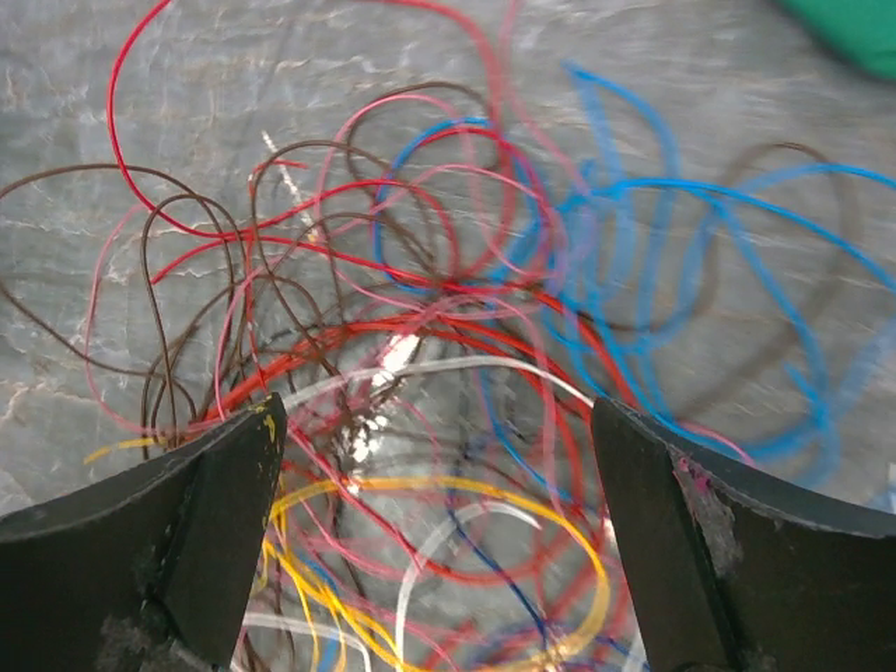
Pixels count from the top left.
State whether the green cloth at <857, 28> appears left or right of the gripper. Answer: Right, that's it.
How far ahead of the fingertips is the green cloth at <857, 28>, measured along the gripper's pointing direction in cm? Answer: 12.3 cm in the pointing direction.
